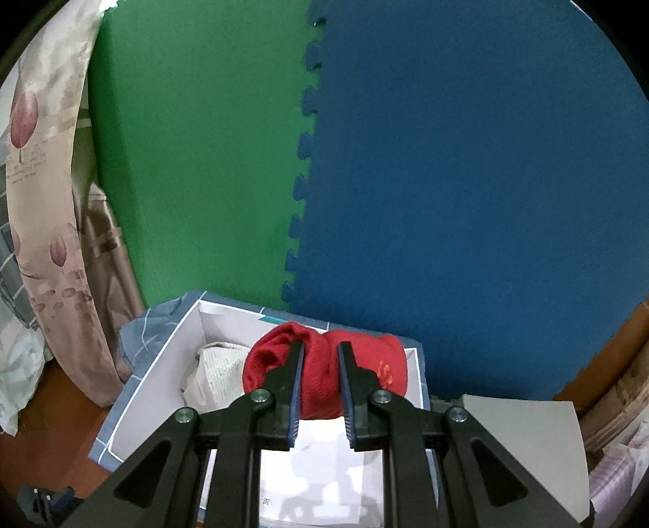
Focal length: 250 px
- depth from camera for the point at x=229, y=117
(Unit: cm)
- Looks like 34.3 cm.
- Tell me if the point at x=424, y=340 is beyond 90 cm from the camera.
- No
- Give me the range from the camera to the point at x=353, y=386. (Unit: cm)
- Roughly 8.5 cm.
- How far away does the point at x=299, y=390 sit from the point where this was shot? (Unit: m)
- It's roughly 0.088 m from the lens.
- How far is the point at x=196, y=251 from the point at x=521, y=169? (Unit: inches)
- Roughly 25.8 in.
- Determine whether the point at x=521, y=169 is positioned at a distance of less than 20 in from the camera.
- Yes
